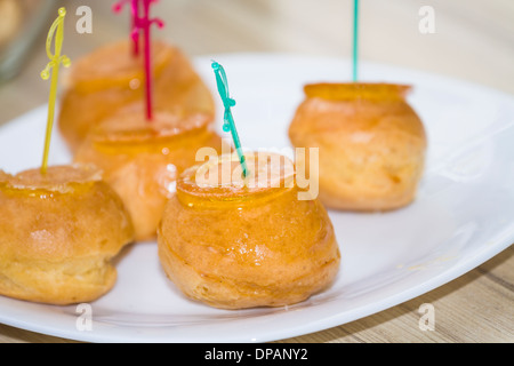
[request] What is the true 3D distance from the glazed pastry located at (247, 236) to the pastry with glaze located at (362, 144)? Answer in a sentence.
[reply] The distance of the glazed pastry located at (247, 236) from the pastry with glaze located at (362, 144) is about 67 millimetres.
[request] What is the true 3D distance from the teal cocktail pick located at (229, 113) to the point at (481, 208)? Answer in a sentence.
[reply] The distance of the teal cocktail pick located at (229, 113) from the point at (481, 208) is about 90 millimetres.
[request] What is the true 3D distance from the cocktail pick located at (54, 77) to the point at (214, 205)? Answer in a sentence.
[reply] The distance of the cocktail pick located at (54, 77) from the point at (214, 205) is about 63 millimetres.
[request] What is the true 3D distance from the point at (312, 212) to the point at (1, 276)? Answer in a sentence.
[reply] The distance of the point at (312, 212) from the point at (1, 276) is about 95 millimetres.
[request] The pastry with glaze located at (362, 144) — depth? Answer in a sentence.
[reply] The photo places the pastry with glaze located at (362, 144) at a depth of 364 millimetres.
[request] Does the glazed pastry located at (247, 236) sit beyond the 190 millimetres mark from the camera?
[reply] Yep.
